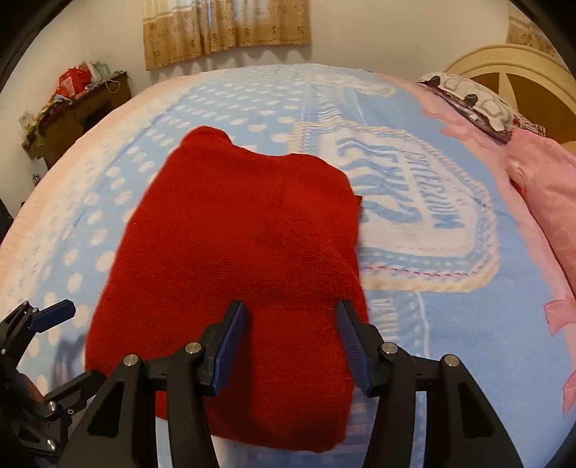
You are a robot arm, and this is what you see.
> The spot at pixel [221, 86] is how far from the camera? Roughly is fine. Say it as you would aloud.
Five hundred fourteen millimetres
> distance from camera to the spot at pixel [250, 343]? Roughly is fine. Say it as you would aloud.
One hundred eleven millimetres
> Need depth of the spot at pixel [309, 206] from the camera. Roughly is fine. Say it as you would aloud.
One hundred sixty-two millimetres
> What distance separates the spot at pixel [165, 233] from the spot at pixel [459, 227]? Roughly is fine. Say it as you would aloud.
Two hundred eighty-two millimetres
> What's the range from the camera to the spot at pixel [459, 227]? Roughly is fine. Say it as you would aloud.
One hundred ninety-two millimetres
